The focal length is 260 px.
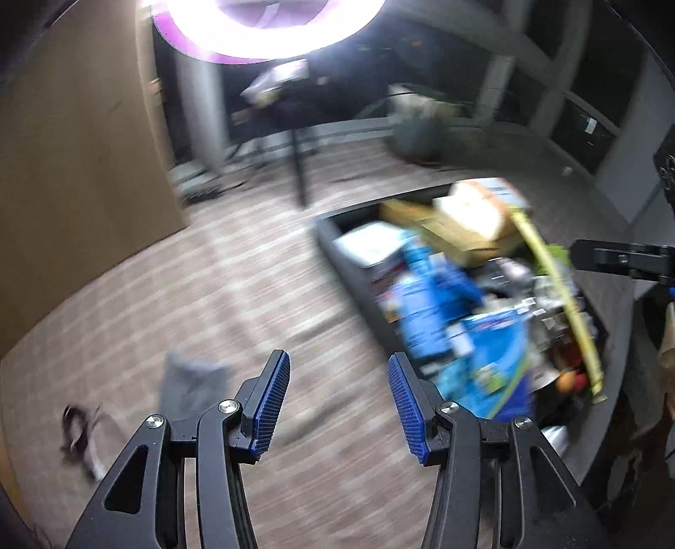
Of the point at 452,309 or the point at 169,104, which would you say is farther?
the point at 169,104

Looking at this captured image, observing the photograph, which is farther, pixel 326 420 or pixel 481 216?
pixel 481 216

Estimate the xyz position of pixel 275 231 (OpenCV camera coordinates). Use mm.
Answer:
(-84, -73, 336)

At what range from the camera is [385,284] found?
277mm

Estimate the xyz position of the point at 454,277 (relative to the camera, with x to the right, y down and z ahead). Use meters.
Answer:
(0.114, -0.008, 0.237)

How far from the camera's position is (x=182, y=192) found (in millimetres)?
372

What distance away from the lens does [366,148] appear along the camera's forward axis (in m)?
0.490

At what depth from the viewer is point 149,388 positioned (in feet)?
0.678

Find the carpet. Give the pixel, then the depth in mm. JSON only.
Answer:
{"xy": [211, 275], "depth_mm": 290}

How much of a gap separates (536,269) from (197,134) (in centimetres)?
55.9

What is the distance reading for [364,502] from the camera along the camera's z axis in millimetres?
173

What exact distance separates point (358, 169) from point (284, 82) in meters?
0.216

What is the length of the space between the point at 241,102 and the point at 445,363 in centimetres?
49.0

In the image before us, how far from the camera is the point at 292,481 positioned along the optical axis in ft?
0.594

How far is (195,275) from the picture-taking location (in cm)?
28.8

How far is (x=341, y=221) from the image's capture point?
0.987ft

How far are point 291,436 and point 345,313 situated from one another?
0.455 feet
